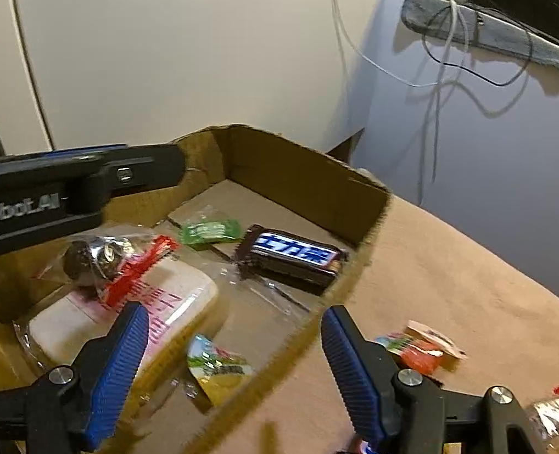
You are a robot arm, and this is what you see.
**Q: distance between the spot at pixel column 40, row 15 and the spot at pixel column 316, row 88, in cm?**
41.9 centimeters

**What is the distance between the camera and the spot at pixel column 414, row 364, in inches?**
7.0 inches

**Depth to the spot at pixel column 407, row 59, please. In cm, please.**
58.4 centimeters

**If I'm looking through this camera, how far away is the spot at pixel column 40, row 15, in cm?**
16.1 centimeters

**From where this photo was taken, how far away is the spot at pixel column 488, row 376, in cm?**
19.0 centimeters

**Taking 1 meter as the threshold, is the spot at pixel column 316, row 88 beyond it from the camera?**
no

